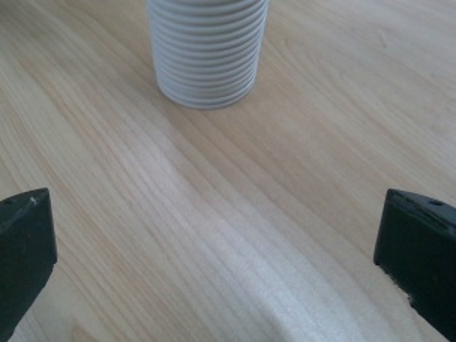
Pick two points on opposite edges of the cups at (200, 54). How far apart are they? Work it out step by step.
Real size ~ 6.6 cm
Edges: (153, 54), (258, 54)
Size in the image = 258 - 153 = 105 px
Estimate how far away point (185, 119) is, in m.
0.219
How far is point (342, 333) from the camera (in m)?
0.146
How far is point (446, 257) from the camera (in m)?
0.069
